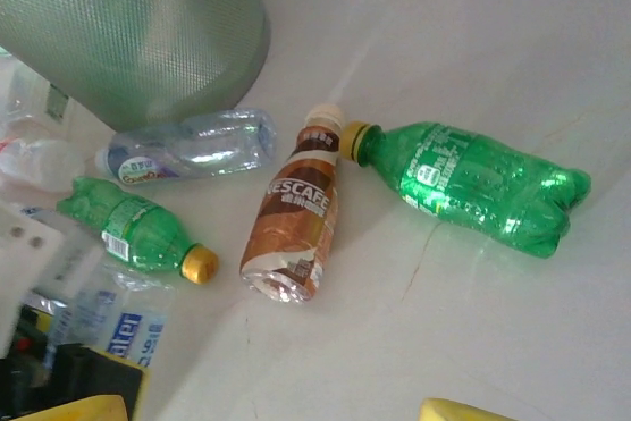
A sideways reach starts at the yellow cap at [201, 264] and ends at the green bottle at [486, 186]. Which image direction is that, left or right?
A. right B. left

A

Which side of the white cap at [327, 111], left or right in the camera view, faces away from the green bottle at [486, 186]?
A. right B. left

B

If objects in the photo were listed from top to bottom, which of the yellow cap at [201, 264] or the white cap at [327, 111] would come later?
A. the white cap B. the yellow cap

B

